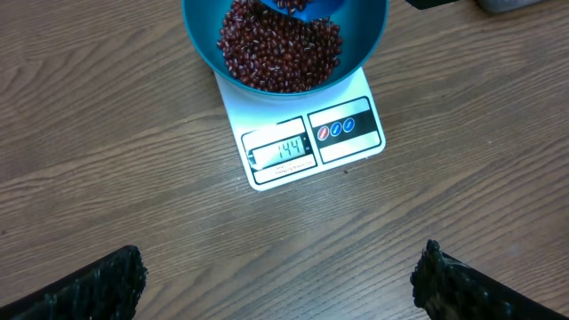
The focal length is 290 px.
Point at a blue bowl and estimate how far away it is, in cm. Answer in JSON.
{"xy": [360, 17], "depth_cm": 27.3}
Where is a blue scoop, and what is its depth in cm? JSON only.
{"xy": [315, 12], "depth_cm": 27.2}
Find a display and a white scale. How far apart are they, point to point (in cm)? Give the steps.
Display: pixel (281, 151), depth ≈ 30.3 cm
White scale: pixel (303, 134), depth ≈ 30.4 cm
Offset in the image plane ≈ 2.9 cm
Depth offset = 30.4 - 30.3 = 0.1 cm
Straight-line distance = √(offset in the image plane² + depth offset²) = √(2.9² + 0.1²) = 2.9 cm
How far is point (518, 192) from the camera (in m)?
0.321
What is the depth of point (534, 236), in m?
0.317
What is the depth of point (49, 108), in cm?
32.1
